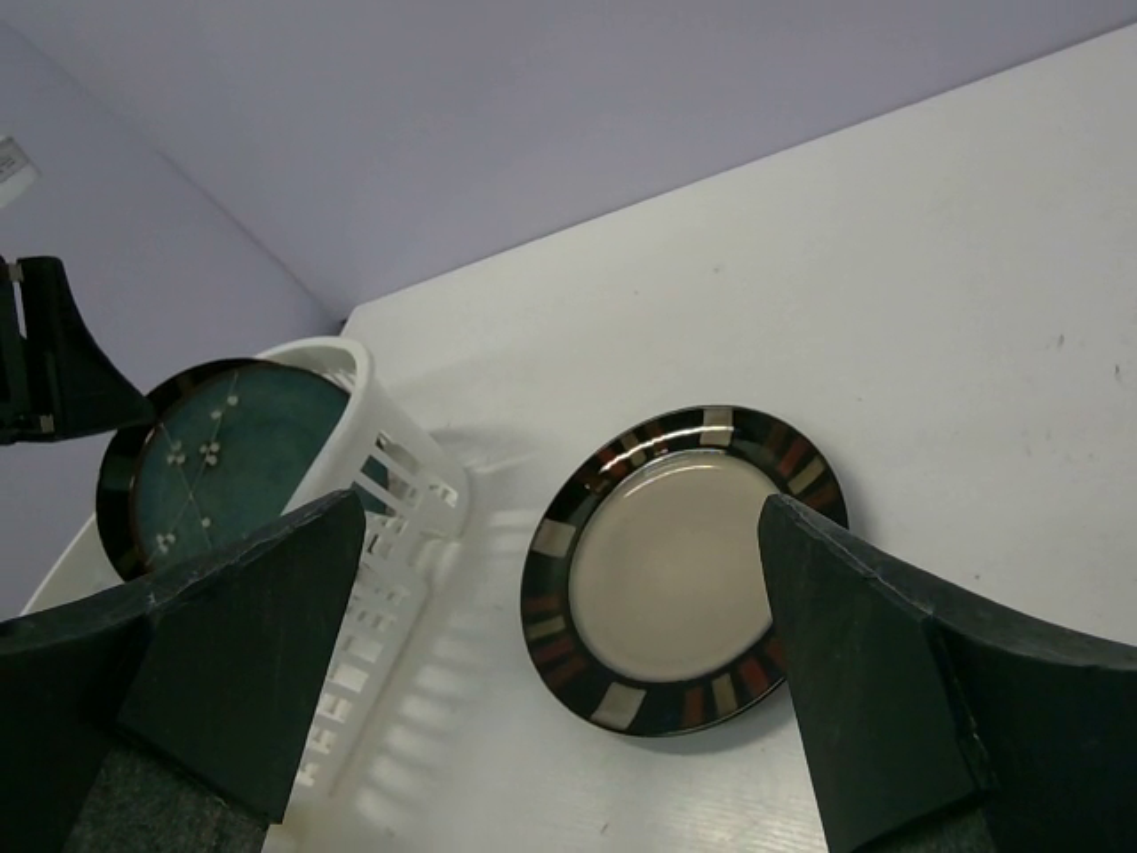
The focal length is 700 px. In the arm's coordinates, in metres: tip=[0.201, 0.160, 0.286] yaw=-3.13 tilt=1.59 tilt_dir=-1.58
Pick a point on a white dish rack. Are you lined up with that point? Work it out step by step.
White dish rack: pixel (377, 454)
Where the gripper would land if lowered straight down: (896, 795)
Error right in the image ≈ -0.263 m
Error up in the image ≈ 0.229 m
Image right, in the arm's axes = (cos(yaw), sin(yaw)) = (cos(-3.13), sin(-3.13)) = (-1.000, -0.012)
Image up, in the arm's axes = (-sin(yaw), cos(yaw)) = (0.012, -1.000)
Move = error right × image right + error up × image up = -0.263 × (-1.000, -0.012) + 0.229 × (0.012, -1.000) = (0.266, -0.226) m
Goal = tip + move = (0.201, 0.160) + (0.266, -0.226) = (0.467, -0.066) m
Distance to move = √(0.266² + (-0.226)²) = 0.349 m
Lined up (within 0.02 m)? 0.349 ≥ 0.02, so no
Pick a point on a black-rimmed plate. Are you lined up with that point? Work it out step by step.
Black-rimmed plate: pixel (645, 608)
Where the gripper would land if lowered straight down: (896, 795)
Error right in the image ≈ -0.119 m
Error up in the image ≈ 0.120 m
Image right, in the arm's axes = (cos(yaw), sin(yaw)) = (cos(-3.13), sin(-3.13)) = (-1.000, -0.012)
Image up, in the arm's axes = (-sin(yaw), cos(yaw)) = (0.012, -1.000)
Move = error right × image right + error up × image up = -0.119 × (-1.000, -0.012) + 0.120 × (0.012, -1.000) = (0.120, -0.119) m
Goal = tip + move = (0.201, 0.160) + (0.120, -0.119) = (0.321, 0.041) m
Distance to move = √(0.120² + (-0.119)²) = 0.169 m
Lined up (within 0.02 m)? 0.169 ≥ 0.02, so no
